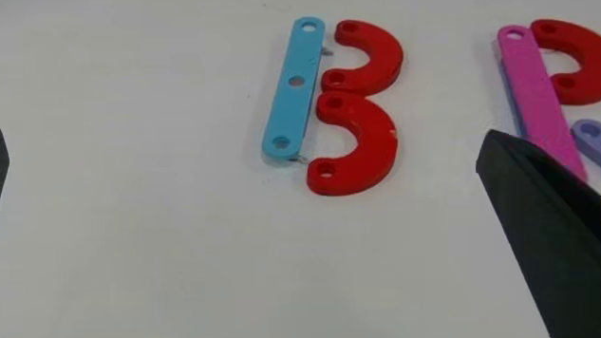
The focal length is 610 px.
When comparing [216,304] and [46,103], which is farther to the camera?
[46,103]

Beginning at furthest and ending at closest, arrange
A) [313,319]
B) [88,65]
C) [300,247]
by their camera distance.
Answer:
[88,65]
[300,247]
[313,319]

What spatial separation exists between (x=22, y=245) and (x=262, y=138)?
0.458ft

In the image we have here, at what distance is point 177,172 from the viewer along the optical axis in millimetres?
323

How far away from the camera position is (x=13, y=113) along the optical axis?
0.350 metres

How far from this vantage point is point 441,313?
27.5 cm

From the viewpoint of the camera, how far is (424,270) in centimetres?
28.9

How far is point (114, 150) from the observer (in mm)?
331

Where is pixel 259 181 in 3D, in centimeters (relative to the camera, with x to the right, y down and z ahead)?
(-2.2, 0.7, 32.0)

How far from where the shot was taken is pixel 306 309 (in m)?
0.273

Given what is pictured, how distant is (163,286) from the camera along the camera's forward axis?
0.276m

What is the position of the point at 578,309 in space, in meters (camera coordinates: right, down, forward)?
(0.041, 0.021, 0.099)

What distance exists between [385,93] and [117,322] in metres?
0.201

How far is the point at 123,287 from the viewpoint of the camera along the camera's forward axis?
0.902 feet

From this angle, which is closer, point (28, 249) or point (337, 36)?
point (28, 249)

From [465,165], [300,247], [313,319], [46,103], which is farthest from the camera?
[46,103]

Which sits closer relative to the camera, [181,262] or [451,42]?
[181,262]

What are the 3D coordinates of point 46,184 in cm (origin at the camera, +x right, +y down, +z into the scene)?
(-13.7, 0.9, 31.3)

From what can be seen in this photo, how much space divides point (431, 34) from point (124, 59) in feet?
0.646

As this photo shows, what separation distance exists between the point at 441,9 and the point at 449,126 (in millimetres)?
111

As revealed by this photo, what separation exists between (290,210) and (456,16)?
0.640 feet

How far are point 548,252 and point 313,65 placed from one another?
0.271 meters

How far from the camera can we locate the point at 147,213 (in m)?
0.304
